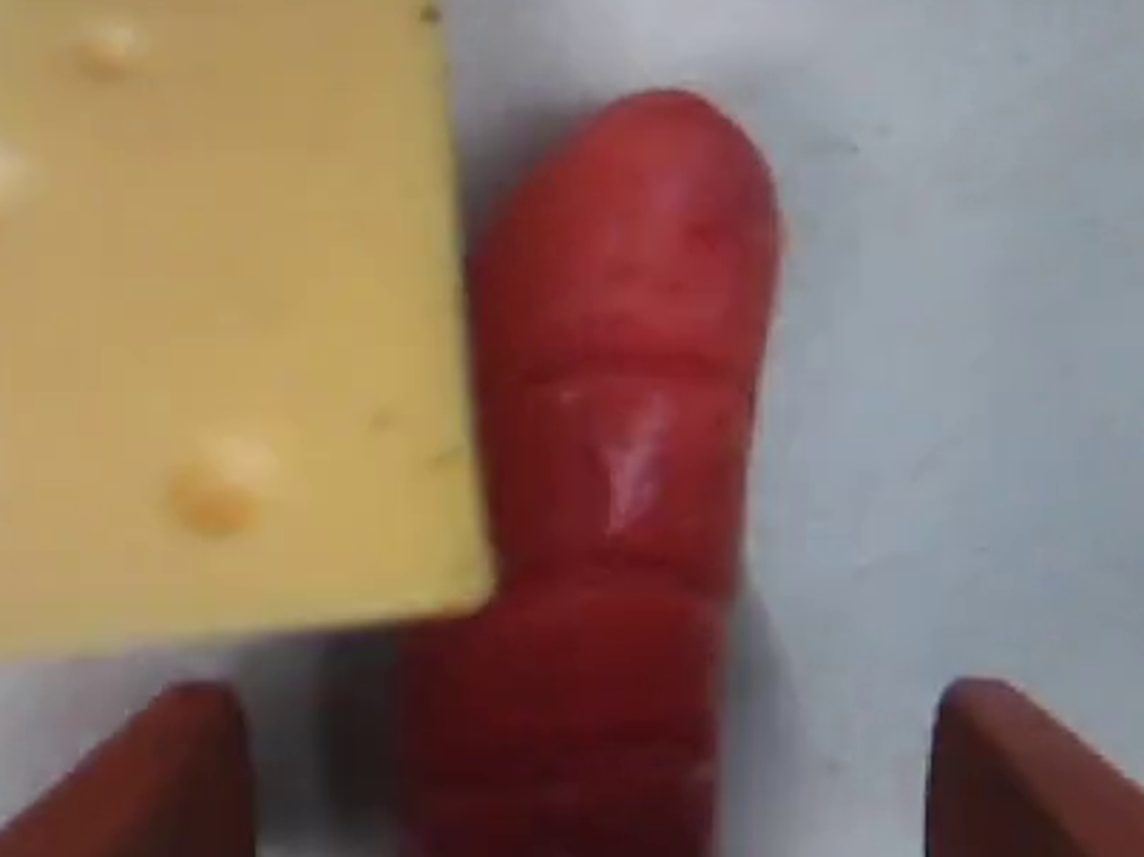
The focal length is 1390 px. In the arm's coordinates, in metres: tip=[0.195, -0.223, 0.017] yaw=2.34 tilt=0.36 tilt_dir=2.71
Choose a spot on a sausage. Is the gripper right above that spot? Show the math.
Sausage: pixel (557, 736)
Spot straight below the gripper: (594, 792)
Error right in the picture ≈ -0.005 m
Error up in the picture ≈ 0.008 m
Picture right, in the arm's axes = (cos(yaw), sin(yaw)) = (cos(2.34), sin(2.34)) = (-0.696, 0.718)
Picture up, in the arm's axes = (-sin(yaw), cos(yaw)) = (-0.718, -0.696)
Move = error right * picture right + error up * picture up = -0.005 * (-0.696, 0.718) + 0.008 * (-0.718, -0.696) = (-0.002, -0.009) m
Target = tip + move = (0.195, -0.223) + (-0.002, -0.009) = (0.193, -0.232) m
Distance to move = sqrt((-0.002)^2 + (-0.009)^2) = 0.009 m
Lined up (within 0.02 m)? 0.009 < 0.02, so yes
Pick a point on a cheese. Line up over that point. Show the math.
Cheese: pixel (202, 432)
Spot straight below the gripper: (594, 792)
Error right in the picture ≈ -0.032 m
Error up in the picture ≈ 0.038 m
Picture right, in the arm's axes = (cos(yaw), sin(yaw)) = (cos(2.34), sin(2.34)) = (-0.696, 0.718)
Picture up, in the arm's axes = (-sin(yaw), cos(yaw)) = (-0.718, -0.696)
Move = error right * picture right + error up * picture up = -0.032 * (-0.696, 0.718) + 0.038 * (-0.718, -0.696) = (-0.005, -0.049) m
Target = tip + move = (0.195, -0.223) + (-0.005, -0.049) = (0.190, -0.272) m
Distance to move = sqrt((-0.005)^2 + (-0.049)^2) = 0.049 m
Lined up already (within 0.02 m)? 0.049 >= 0.02, so no
